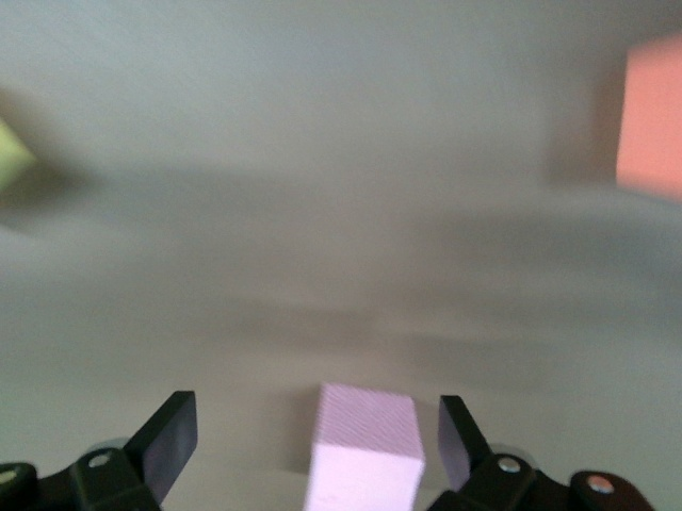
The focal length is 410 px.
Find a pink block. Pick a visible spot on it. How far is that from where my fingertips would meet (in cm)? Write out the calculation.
Where the fingertips would meet: at (318, 416), depth ~ 16.4 cm
Pink block: at (368, 447), depth ~ 23.3 cm
Ahead = object depth - fingertip depth = 23.3 - 16.4 = 6.9 cm
Right of the fingertips ~ 2.4 cm
Down from the fingertips ~ 4.4 cm
Straight-line distance = sqrt(ahead**2 + right**2 + down**2) = sqrt(6.9**2 + 2.4**2 + 4.4**2) = 8.5 cm
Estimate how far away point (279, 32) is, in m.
0.215
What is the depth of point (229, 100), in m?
0.227
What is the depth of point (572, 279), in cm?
25.1
